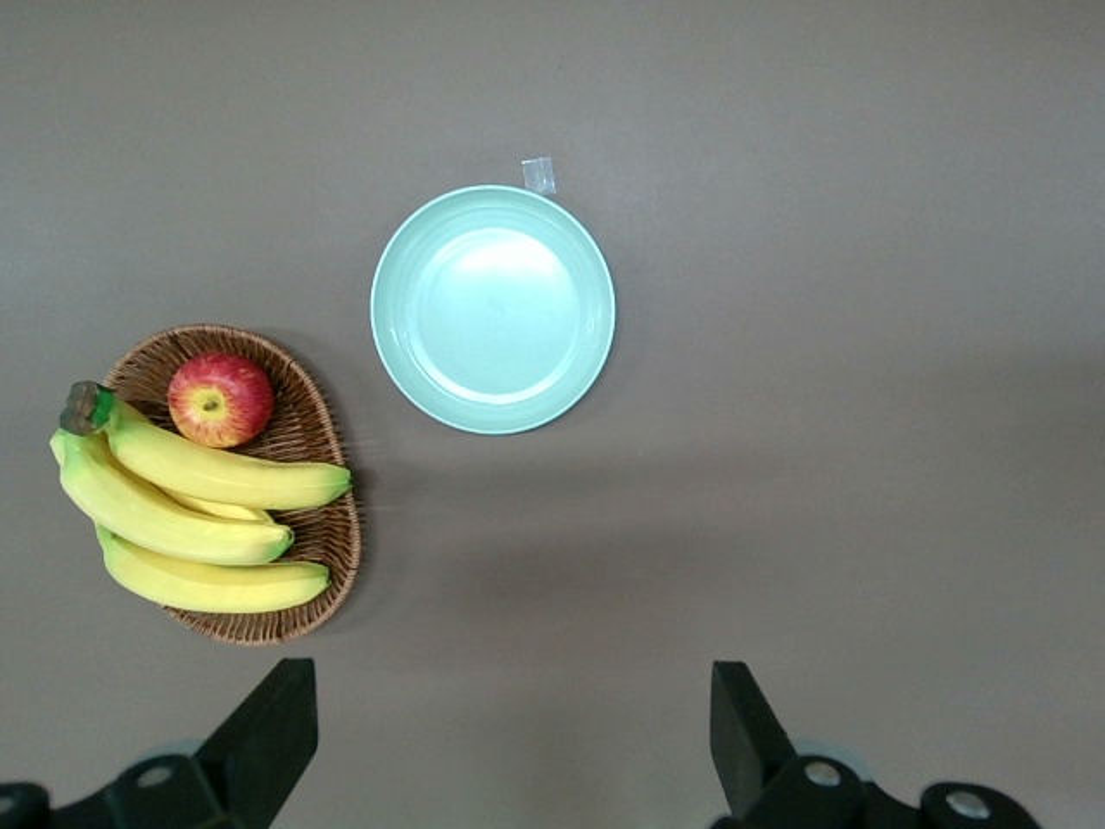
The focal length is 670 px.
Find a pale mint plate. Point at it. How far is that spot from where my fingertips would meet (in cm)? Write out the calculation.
Where the fingertips would meet: at (515, 675), depth ≈ 16.4 cm
Pale mint plate: at (492, 308), depth ≈ 55.3 cm
Forward = object depth - fingertip depth = 55.3 - 16.4 = 38.9 cm
Right of the fingertips ≈ -4.3 cm
Down from the fingertips ≈ -15.6 cm
Straight-line distance = √(forward² + right² + down²) = √(38.9² + (-4.3)² + (-15.6)²) = 42.1 cm
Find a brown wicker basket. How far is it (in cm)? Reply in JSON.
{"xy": [330, 520], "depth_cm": 57.6}
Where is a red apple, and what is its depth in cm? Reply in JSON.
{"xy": [220, 399], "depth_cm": 51.0}
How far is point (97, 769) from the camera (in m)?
0.638
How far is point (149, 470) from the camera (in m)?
0.503
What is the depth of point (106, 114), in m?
0.542
